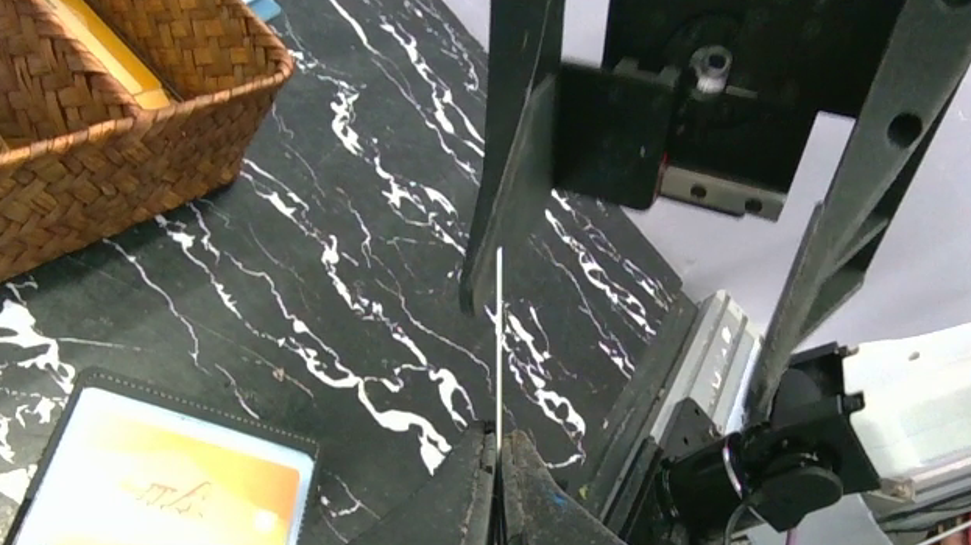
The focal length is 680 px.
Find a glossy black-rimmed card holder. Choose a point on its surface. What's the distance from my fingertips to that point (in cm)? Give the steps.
Where the fingertips would meet: pixel (497, 443), depth: about 14.9 cm
Glossy black-rimmed card holder: pixel (169, 477), depth: about 26.3 cm
Forward = object depth - fingertip depth = 26.3 - 14.9 = 11.4 cm
Right of the fingertips: about -13.1 cm
Down from the fingertips: about 2.7 cm
Distance = sqrt(forward^2 + right^2 + down^2) = sqrt(11.4^2 + (-13.1)^2 + 2.7^2) = 17.6 cm
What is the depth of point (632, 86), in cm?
22.0
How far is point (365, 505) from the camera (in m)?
0.325
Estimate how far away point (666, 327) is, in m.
0.598
